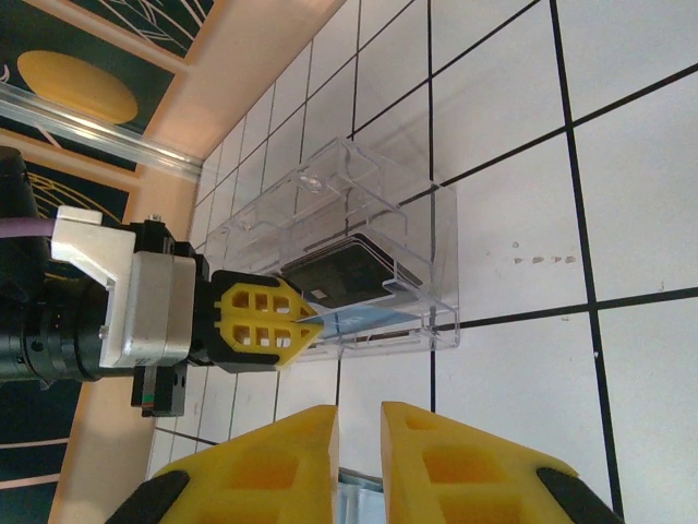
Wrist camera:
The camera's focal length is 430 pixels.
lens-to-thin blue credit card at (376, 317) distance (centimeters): 27.6
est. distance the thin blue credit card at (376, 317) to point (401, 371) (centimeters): 4.5
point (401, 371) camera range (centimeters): 29.0
